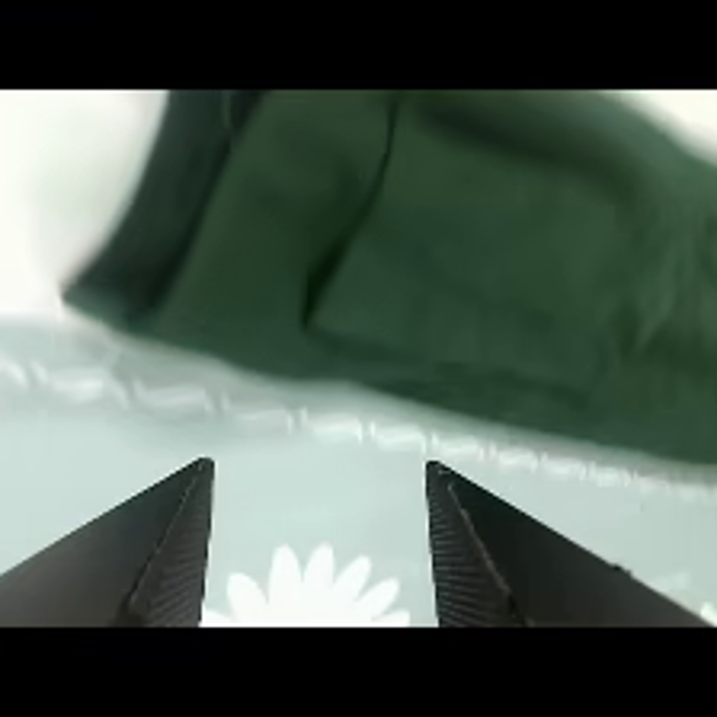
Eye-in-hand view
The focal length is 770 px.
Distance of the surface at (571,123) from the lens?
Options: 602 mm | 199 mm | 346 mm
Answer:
346 mm
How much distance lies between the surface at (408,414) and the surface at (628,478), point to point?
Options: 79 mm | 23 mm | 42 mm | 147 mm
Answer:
147 mm
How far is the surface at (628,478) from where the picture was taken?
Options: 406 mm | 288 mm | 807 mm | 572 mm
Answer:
406 mm
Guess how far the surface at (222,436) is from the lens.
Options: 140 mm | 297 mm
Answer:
297 mm
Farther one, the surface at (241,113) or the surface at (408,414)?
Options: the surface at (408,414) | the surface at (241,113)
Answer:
the surface at (408,414)
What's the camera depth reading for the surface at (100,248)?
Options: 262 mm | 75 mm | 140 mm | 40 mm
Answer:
262 mm
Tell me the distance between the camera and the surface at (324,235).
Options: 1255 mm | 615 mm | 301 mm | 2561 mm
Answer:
301 mm
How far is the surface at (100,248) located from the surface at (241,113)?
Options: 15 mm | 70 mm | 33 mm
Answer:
70 mm
